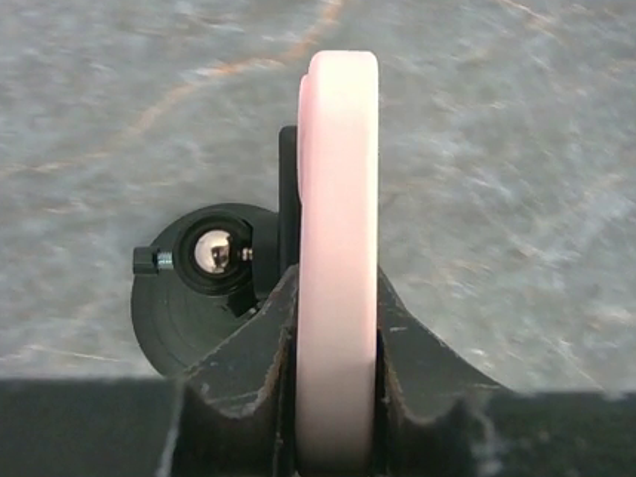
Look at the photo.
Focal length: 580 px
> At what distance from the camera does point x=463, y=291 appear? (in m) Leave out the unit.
0.369
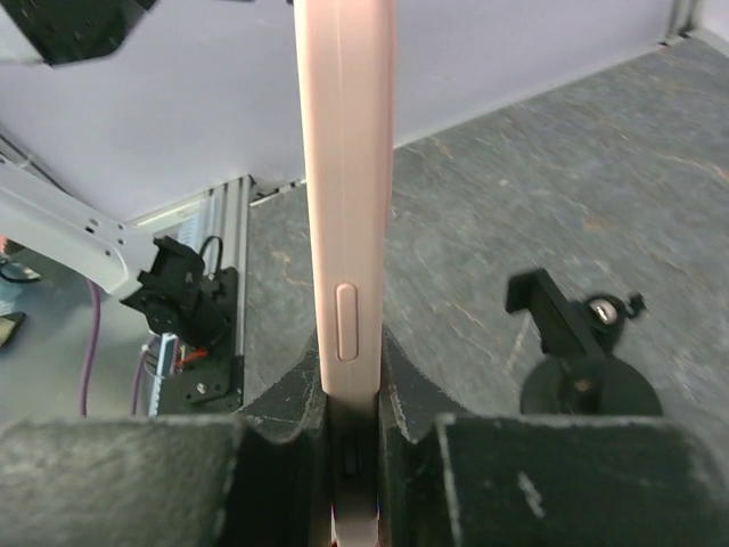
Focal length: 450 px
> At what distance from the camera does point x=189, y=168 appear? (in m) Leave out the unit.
0.762
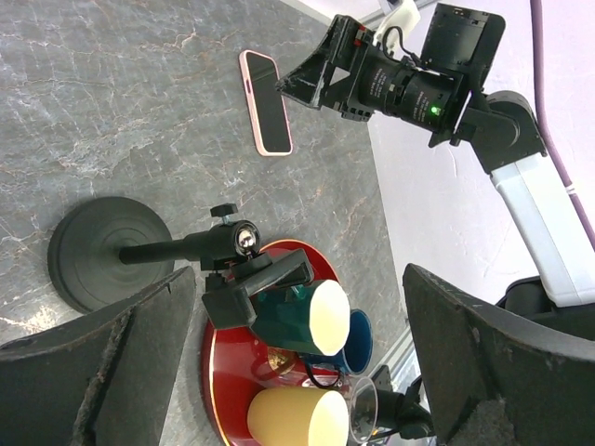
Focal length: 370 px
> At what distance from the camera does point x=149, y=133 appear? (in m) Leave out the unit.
0.384
